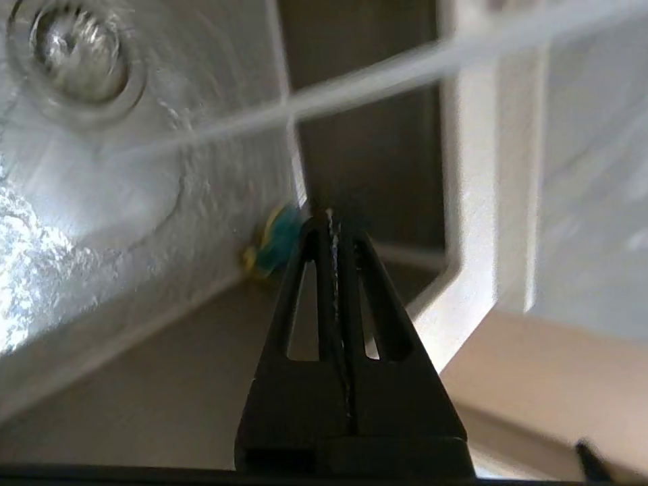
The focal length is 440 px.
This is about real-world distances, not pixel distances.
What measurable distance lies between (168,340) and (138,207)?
0.14m

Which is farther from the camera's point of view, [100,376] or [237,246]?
[237,246]

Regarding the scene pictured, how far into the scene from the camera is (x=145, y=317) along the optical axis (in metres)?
0.44

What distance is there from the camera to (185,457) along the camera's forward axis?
304 millimetres

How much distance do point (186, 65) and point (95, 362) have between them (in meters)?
0.31

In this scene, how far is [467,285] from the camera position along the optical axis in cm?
54.1

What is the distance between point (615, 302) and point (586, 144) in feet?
0.62

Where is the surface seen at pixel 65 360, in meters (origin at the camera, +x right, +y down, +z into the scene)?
(-0.241, 0.110, 0.384)

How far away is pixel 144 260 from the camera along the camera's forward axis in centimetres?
43.5

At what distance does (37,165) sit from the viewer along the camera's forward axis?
1.134ft

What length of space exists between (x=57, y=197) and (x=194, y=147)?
0.15m

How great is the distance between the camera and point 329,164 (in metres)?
0.55

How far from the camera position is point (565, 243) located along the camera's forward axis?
548mm

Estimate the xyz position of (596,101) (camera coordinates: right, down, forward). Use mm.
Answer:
(280, -146, 478)

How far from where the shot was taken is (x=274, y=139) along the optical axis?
55.4cm

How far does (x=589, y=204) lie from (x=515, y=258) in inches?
4.12

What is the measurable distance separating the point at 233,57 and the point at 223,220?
0.609 ft

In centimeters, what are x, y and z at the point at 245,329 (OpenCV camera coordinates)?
(-8.2, 9.0, 44.6)

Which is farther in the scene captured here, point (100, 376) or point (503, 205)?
point (503, 205)

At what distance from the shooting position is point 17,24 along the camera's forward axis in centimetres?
32.2

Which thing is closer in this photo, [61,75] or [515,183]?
[61,75]
